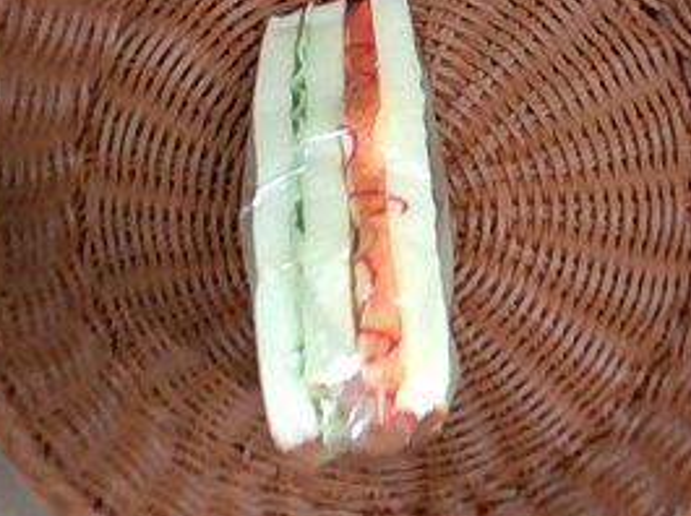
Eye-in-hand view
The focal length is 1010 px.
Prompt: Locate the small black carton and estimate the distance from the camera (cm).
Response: Not in the image.

Prompt: Would you say pixel (457, 493) sits under 90 centimeters away from the camera? Reply YES or NO.
Response: YES.

Prompt: Give an estimate of the distance between pixel (460, 225) and pixel (92, 254).
Response: About 13 centimeters.

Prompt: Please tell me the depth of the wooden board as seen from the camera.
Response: Not visible.

Prompt: How far apart, point to point, are pixel (522, 74) and the sandwich at pixel (350, 217)?
Response: About 10 centimeters.

